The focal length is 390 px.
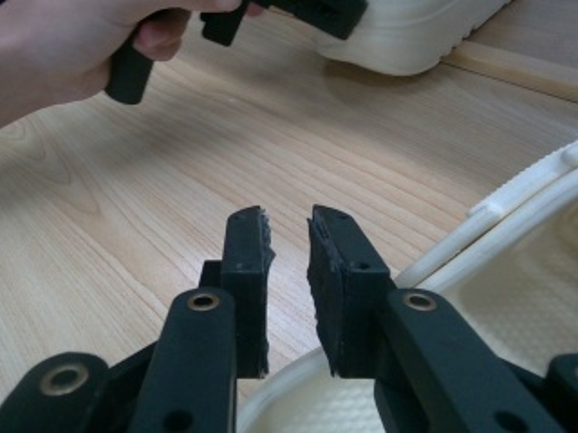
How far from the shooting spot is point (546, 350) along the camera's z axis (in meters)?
0.166

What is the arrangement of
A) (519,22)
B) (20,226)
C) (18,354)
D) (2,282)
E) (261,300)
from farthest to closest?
(519,22) > (20,226) > (2,282) > (18,354) > (261,300)

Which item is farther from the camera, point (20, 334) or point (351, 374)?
point (20, 334)

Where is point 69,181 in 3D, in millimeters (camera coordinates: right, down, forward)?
(-144, -23, 245)

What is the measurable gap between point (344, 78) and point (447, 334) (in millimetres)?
259

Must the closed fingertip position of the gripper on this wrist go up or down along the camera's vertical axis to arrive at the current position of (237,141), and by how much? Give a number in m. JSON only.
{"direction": "up", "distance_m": 0.056}

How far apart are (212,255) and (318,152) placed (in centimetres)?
9.4

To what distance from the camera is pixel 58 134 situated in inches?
10.89

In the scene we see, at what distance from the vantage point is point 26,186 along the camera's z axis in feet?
0.802

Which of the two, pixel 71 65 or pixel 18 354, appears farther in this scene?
pixel 71 65

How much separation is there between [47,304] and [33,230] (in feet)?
0.185

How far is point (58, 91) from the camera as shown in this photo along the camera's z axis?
21.3cm

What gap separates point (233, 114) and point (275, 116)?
1.18 inches

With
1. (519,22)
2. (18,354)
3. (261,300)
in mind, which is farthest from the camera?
(519,22)

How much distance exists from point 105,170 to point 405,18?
21.8cm

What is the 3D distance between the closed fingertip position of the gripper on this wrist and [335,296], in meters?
0.035

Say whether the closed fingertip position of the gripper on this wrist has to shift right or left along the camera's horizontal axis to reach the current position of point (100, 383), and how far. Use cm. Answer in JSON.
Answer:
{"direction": "left", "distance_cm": 2.5}

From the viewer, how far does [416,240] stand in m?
0.201

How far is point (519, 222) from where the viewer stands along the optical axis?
0.108 metres

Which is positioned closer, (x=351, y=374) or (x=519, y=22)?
(x=351, y=374)

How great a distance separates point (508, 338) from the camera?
170 millimetres

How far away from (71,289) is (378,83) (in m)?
0.238

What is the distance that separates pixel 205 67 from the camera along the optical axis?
317mm

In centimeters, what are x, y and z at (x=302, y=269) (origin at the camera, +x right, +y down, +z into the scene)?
(0.6, 2.6, 19.4)

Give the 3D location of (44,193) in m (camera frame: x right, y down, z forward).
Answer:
(-0.158, -0.015, 0.240)

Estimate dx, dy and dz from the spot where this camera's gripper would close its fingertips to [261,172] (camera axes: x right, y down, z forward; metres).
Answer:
(-0.016, -0.033, 0.125)

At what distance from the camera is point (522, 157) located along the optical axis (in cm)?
23.2
